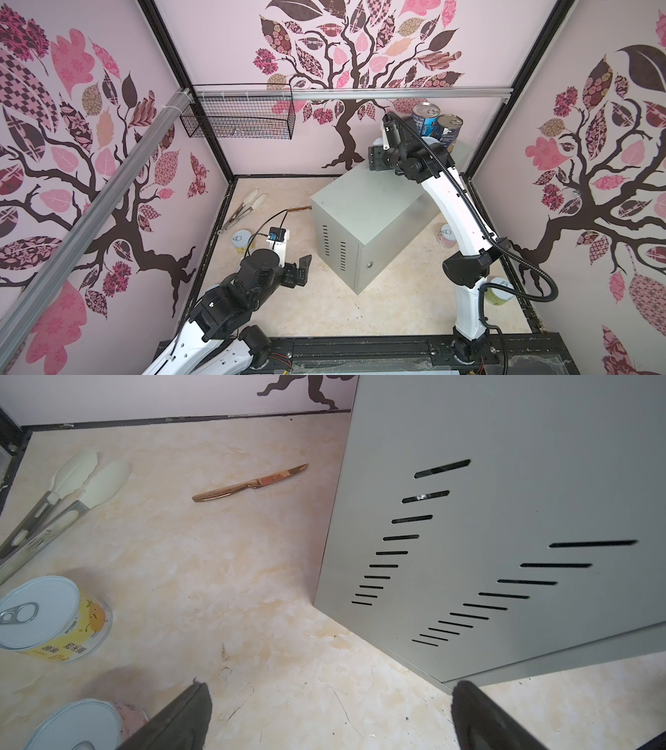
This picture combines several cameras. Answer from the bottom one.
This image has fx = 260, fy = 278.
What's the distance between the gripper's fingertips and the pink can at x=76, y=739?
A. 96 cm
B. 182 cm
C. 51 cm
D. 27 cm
D
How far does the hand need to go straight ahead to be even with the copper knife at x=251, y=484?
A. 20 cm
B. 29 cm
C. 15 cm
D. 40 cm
D
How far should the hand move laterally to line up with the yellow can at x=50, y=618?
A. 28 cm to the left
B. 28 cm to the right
A
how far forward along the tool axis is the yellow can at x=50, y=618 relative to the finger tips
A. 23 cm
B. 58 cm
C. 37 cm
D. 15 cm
D
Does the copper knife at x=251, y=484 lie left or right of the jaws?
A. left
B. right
A
